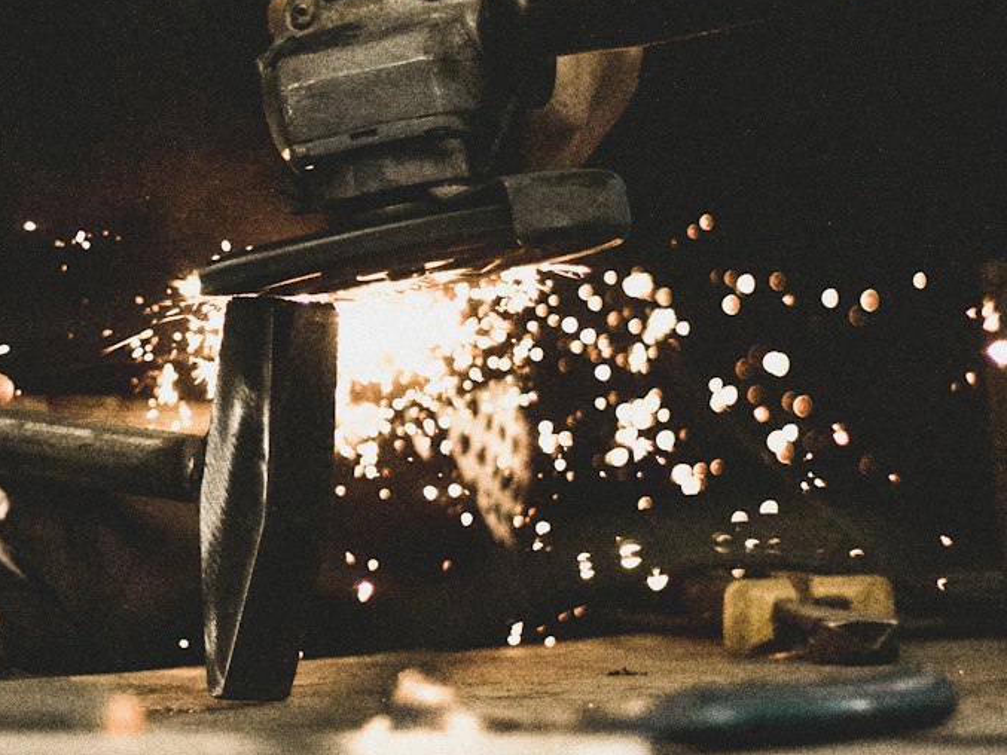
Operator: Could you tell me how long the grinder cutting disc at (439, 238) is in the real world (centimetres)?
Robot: ~11.7cm
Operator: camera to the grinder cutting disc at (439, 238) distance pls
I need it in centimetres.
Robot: ~53.1cm
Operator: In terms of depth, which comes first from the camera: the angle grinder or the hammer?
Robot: the angle grinder
